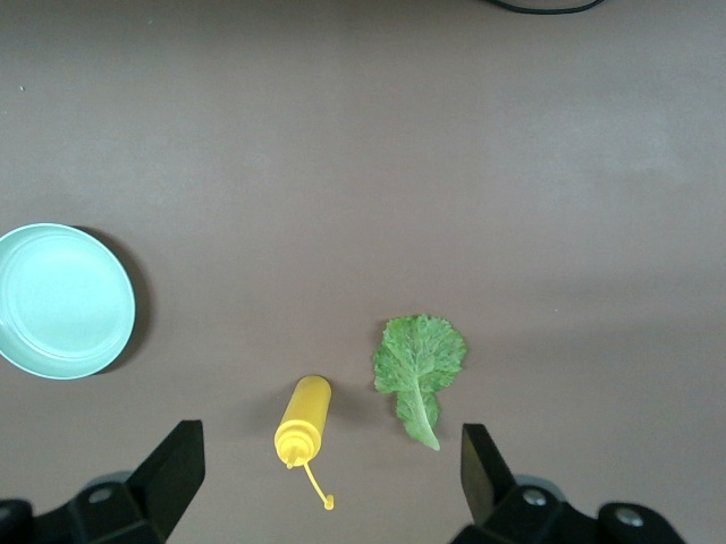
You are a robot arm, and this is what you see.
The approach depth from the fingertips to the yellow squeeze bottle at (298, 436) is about 10.0 inches.
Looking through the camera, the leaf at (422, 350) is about 21.7 inches away.
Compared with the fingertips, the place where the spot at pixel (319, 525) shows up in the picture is lower.
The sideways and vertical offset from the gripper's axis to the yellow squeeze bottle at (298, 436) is 2.1 inches to the left and 5.2 inches down.
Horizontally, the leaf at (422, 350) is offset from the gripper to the right.
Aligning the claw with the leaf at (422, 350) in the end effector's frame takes 3.4 inches to the right and 3.2 inches down.
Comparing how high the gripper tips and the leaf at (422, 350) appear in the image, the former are lower.
